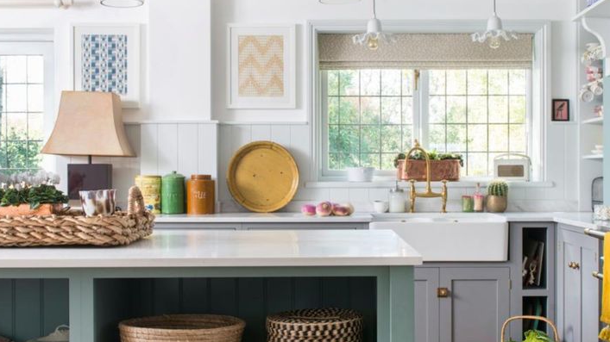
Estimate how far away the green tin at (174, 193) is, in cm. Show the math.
Opposite edges: (173, 171), (173, 215)
Real size ~ 27.1 cm
Size in pixels = 215 - 171 = 44 px
Focal length ~ 790 px
Depth = focal length * real size / size in pixels = 790 * 27.1 / 44 = 486.6 cm
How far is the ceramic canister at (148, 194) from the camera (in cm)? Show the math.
Opposite edges: (153, 174), (153, 214)
Real size ~ 24.9 cm
Size in pixels = 214 - 174 = 40 px
Depth = focal length * real size / size in pixels = 790 * 24.9 / 40 = 491.8 cm
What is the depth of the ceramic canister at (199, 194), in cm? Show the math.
Opposite edges: (200, 174), (200, 215)
Real size ~ 25.8 cm
Size in pixels = 215 - 174 = 41 px
Depth = focal length * real size / size in pixels = 790 * 25.8 / 41 = 497.1 cm
